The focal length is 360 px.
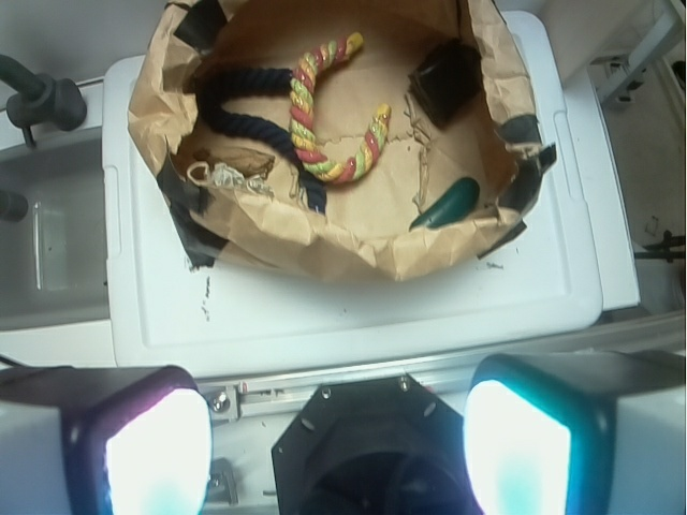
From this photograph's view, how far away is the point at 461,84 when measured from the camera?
0.893 ft

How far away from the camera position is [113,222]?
11.92 inches

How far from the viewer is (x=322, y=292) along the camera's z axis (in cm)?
29.2

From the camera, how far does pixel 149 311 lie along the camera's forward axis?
0.970 ft

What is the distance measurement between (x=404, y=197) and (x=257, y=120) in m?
0.137

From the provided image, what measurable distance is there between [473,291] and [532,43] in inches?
9.09

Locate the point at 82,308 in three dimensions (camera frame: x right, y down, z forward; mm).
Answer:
(-244, 46, 341)

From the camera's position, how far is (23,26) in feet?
0.837

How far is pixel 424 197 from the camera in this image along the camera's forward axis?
0.293 metres

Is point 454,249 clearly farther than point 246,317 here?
No

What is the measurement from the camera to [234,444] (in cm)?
29.1

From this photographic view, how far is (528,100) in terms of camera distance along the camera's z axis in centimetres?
19.9

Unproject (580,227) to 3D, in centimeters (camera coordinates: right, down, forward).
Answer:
(21.7, -3.0, 29.1)

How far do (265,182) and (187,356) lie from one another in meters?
0.158

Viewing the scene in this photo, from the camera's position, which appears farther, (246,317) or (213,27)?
(246,317)

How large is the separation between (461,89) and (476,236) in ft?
0.451

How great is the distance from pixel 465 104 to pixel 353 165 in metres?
0.105

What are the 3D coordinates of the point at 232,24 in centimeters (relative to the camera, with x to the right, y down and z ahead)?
(-7.3, -18.6, 26.5)

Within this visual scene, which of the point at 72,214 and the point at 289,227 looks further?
the point at 72,214

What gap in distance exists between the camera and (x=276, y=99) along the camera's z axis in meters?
0.303

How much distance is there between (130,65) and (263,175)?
0.172m
